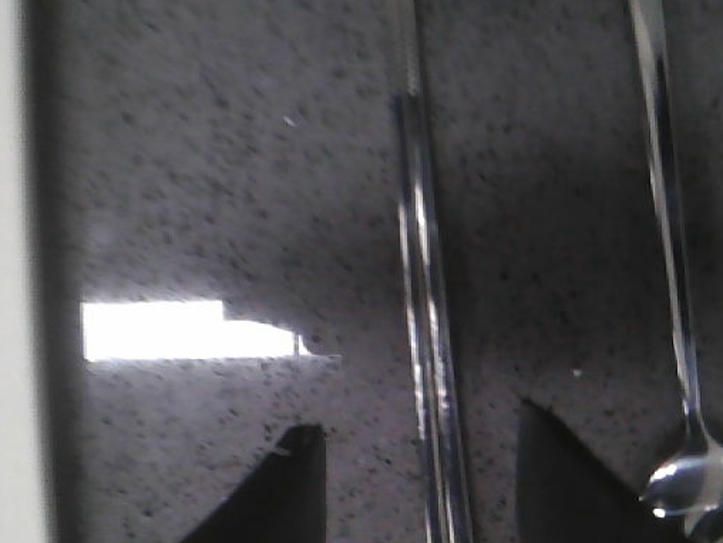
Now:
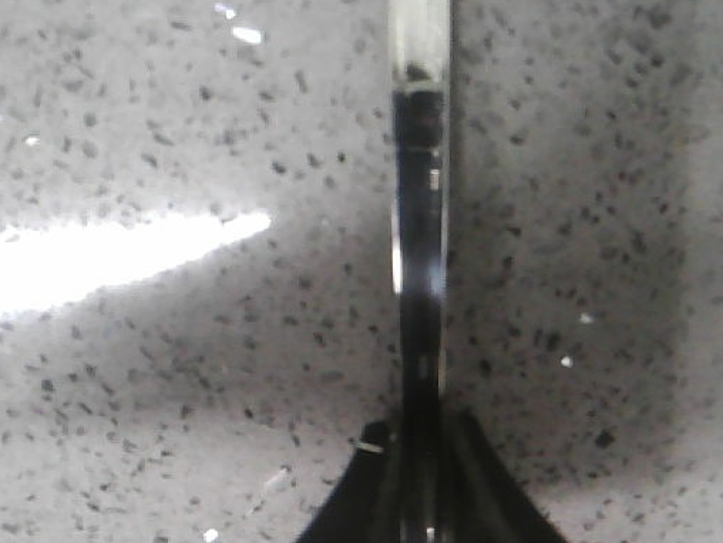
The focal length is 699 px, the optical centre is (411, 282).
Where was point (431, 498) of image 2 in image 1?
on the gripper
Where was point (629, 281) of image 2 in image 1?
out of view
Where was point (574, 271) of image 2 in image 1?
out of view
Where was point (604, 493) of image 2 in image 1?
out of view
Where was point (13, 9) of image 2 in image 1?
out of view
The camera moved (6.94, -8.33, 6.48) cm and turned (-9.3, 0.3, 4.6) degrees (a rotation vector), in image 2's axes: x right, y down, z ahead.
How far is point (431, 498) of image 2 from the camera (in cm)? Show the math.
In image 1: it moves with the camera, so can't triangulate
Estimated depth ~ 9.5 cm
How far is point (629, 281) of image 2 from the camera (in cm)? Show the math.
In image 1: out of view, so can't triangulate
Estimated depth ~ 11.9 cm
